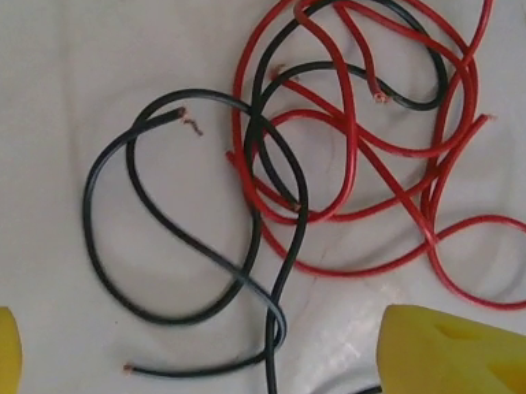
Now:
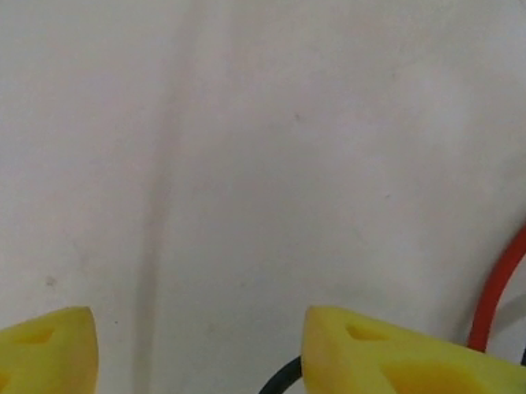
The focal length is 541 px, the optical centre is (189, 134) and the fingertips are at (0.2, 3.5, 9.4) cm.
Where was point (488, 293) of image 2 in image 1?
[239, 69]
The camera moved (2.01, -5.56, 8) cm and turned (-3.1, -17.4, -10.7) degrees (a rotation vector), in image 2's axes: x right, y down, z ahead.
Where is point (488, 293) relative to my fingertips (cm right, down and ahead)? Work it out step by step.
Same point in image 1: (239, 69)
Lens distortion: small
Corrected for the turn = (239, 69) rotated by (3.1, 17.4, 10.7) degrees = (431, 60)
Parallax in y = 60 − 293 = -233 px
Pixels from centre = 60 − 134 = -74 px
Depth = (focal length × move down − pixels from centre × move ahead) / parallax = (541 × (-5.56) − (-74) × 8) / (-233) = (-3007.96 − (-592)) / (-233) = -2415.96 / (-233) = 10.4 cm
Right of the camera = (x − centre x) × depth / focal length = (488 − 189) × 10.4 / 541 = 5.7 cm
Down from the camera = (y − centre y) × depth / focal length = (293 − 134) × 10.4 / 541 = 3.1 cm
Offset = (right, down, depth) − fingertips = (5.7, 3.1, 10.4) − (0.2, 3.5, 9.4) = (5.5, -0.4, 1.0) cm
Between the fingers? no
